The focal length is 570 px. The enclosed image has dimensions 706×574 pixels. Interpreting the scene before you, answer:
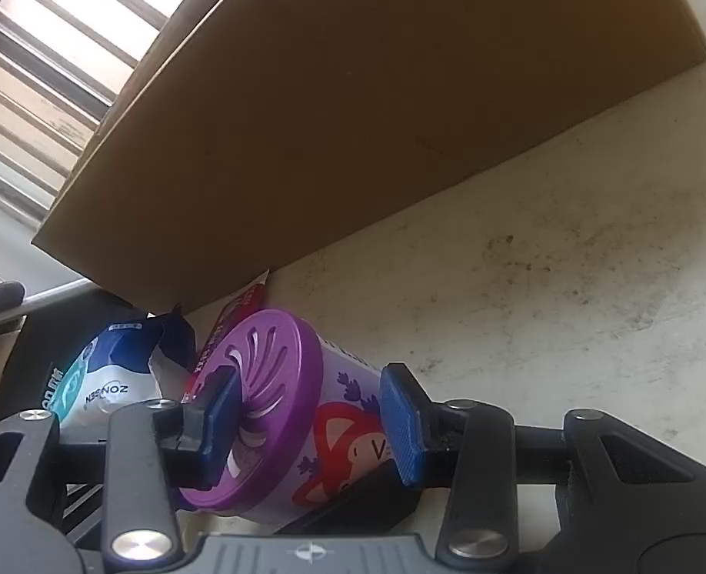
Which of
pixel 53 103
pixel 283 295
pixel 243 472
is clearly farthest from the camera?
pixel 53 103

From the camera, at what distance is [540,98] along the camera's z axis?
0.177 m

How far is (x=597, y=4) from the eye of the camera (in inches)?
5.57

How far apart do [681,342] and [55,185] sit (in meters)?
1.423

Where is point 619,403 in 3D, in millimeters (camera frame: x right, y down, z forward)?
(65, 29, 128)

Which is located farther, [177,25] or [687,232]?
[177,25]

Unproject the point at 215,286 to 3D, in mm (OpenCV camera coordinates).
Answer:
(-80, 0, 328)

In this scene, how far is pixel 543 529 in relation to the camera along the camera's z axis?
0.114m

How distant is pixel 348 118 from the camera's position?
7.85 inches

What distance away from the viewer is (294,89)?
191mm

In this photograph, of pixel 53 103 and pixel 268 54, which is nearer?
pixel 268 54

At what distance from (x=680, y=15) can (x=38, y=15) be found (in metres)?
1.062

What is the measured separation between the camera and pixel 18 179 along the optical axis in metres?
1.282

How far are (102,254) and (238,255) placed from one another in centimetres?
9.2

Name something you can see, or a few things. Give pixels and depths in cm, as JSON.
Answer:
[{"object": "table", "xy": [662, 271], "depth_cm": 13.5}]

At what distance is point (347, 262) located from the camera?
0.830ft

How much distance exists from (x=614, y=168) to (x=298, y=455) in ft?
0.411

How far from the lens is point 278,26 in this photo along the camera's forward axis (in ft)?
0.554
